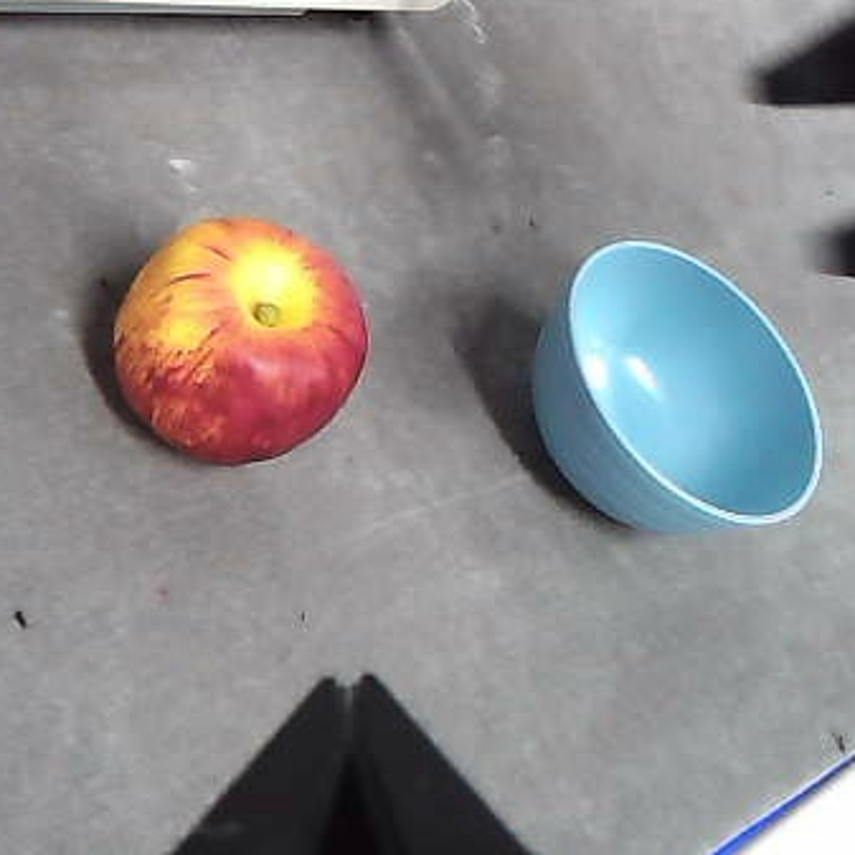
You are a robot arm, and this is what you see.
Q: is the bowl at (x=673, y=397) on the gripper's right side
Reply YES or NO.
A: YES
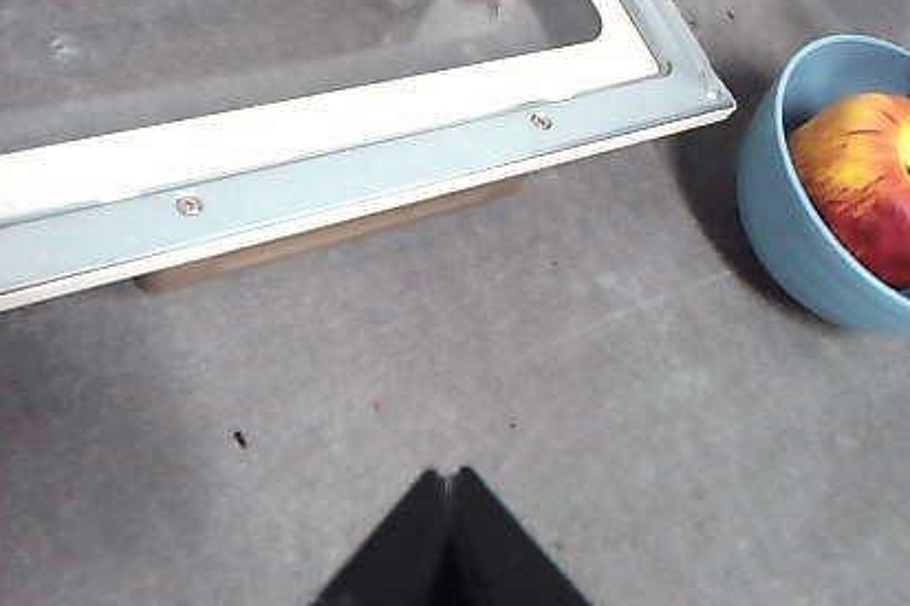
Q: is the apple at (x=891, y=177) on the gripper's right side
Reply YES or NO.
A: YES
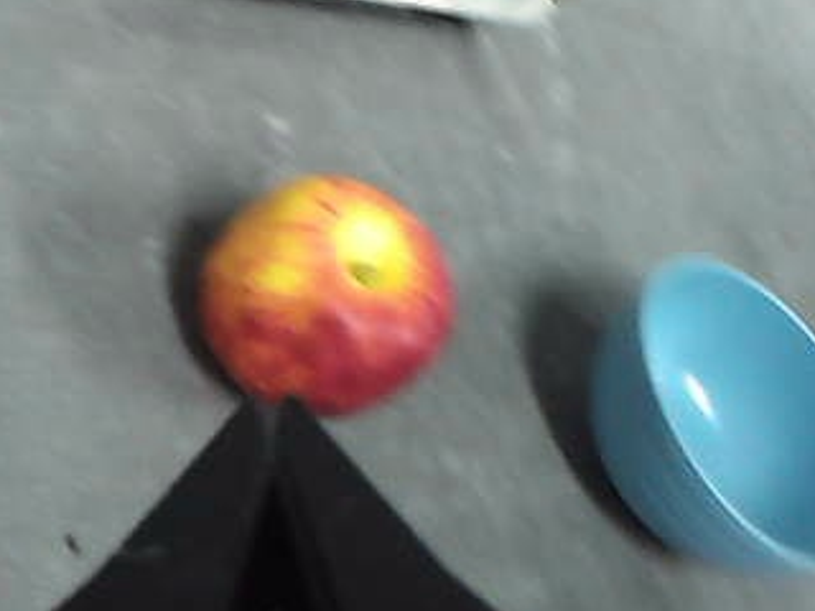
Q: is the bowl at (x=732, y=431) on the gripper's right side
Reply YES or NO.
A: YES
